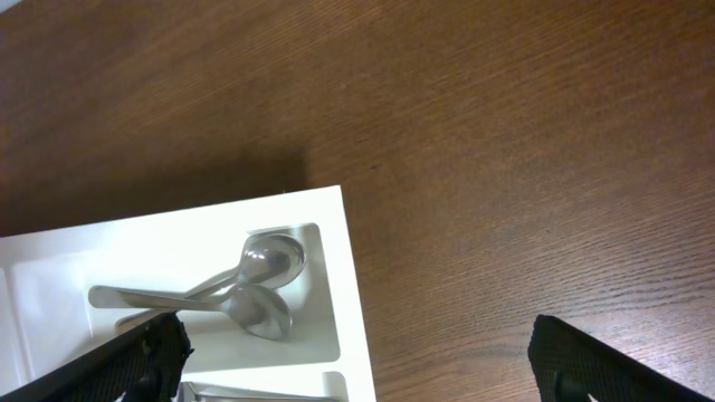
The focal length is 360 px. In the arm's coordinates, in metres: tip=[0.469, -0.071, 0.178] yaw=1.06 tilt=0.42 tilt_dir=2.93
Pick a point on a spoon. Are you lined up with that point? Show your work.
Spoon: at (251, 303)
Where the gripper would land: (386, 239)
Error right in the image ≈ -0.102 m
Error up in the image ≈ -0.050 m
Image right, in the arm's axes = (cos(yaw), sin(yaw)) = (cos(1.06), sin(1.06)) = (0.489, 0.872)
Image up, in the arm's axes = (-sin(yaw), cos(yaw)) = (-0.872, 0.489)
Move = error right × image right + error up × image up = -0.102 × (0.489, 0.872) + (-0.050) × (-0.872, 0.489) = (-0.006, -0.113) m
New position = tip + move = (0.469, -0.071) + (-0.006, -0.113) = (0.463, -0.184) m
Length of the move = √((-0.006)² + (-0.113)²) = 0.113 m
Lined up (within 0.02 m)? 0.113 ≥ 0.02, so no
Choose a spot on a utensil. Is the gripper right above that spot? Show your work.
Utensil: at (272, 264)
Where the gripper would land: (386, 239)
Error right in the image ≈ -0.085 m
Error up in the image ≈ -0.019 m
Image right, in the arm's axes = (cos(yaw), sin(yaw)) = (cos(1.06), sin(1.06)) = (0.489, 0.872)
Image up, in the arm's axes = (-sin(yaw), cos(yaw)) = (-0.872, 0.489)
Move = error right × image right + error up × image up = -0.085 × (0.489, 0.872) + (-0.019) × (-0.872, 0.489) = (-0.025, -0.083) m
New position = tip + move = (0.469, -0.071) + (-0.025, -0.083) = (0.444, -0.154) m
Length of the move = √((-0.025)² + (-0.083)²) = 0.087 m
Lined up (within 0.02 m)? 0.087 ≥ 0.02, so no
